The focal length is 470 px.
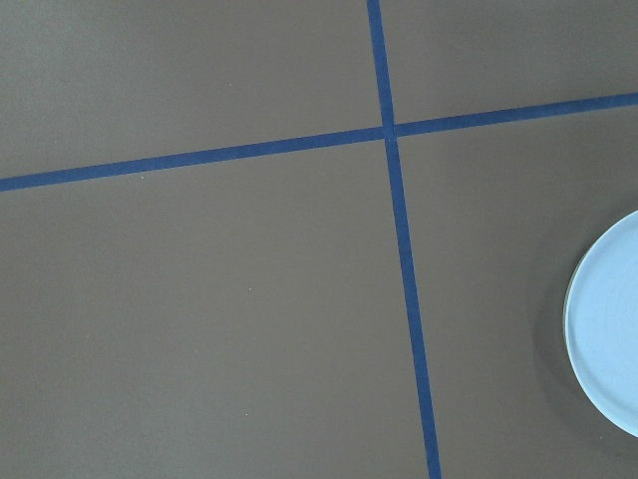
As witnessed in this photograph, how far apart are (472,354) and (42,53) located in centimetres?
42.6

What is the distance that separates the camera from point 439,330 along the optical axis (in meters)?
0.38

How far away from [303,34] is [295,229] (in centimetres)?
15.6

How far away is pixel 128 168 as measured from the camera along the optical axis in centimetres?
38.2

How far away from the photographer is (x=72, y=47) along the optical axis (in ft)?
1.25

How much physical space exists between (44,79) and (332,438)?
37.5 centimetres

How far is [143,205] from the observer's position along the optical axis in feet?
1.25

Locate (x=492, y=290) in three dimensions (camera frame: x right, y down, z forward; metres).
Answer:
(0.140, 0.034, 0.377)

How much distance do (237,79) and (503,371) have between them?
1.044ft

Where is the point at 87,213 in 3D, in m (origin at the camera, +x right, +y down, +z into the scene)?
(-0.189, -0.029, 0.383)

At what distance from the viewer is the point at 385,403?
1.245 feet

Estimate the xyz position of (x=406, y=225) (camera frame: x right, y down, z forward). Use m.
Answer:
(0.071, -0.019, 0.378)

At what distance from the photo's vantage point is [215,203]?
380mm

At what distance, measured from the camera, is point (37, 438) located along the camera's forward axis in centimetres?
38.6

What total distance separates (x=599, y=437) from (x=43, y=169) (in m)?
0.50

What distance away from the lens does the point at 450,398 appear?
0.38 metres

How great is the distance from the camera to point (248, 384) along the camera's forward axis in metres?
0.38

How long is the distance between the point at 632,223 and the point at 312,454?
31.5 cm
